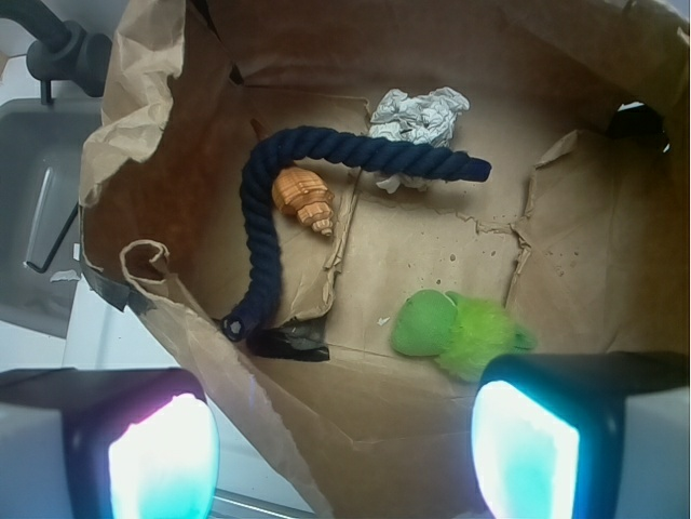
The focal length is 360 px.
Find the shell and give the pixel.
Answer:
[303,200]

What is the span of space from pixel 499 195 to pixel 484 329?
8.1 centimetres

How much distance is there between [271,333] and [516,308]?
13.7cm

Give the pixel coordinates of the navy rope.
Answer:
(262, 231)

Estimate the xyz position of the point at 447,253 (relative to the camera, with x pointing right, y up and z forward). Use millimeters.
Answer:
(69, 6, 206)

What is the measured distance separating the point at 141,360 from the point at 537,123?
28.5 centimetres

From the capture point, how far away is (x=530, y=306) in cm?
19.0

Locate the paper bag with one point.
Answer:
[130,76]

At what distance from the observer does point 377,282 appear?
8.20 inches

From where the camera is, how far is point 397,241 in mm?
211

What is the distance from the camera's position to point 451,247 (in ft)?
0.676

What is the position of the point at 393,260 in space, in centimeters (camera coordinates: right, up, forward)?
(3.8, 0.3, 21.0)

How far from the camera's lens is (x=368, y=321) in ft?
0.671

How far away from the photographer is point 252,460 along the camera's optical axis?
209 millimetres

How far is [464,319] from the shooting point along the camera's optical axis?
18.3 centimetres

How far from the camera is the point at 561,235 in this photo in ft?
0.639

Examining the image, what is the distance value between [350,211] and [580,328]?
0.468ft
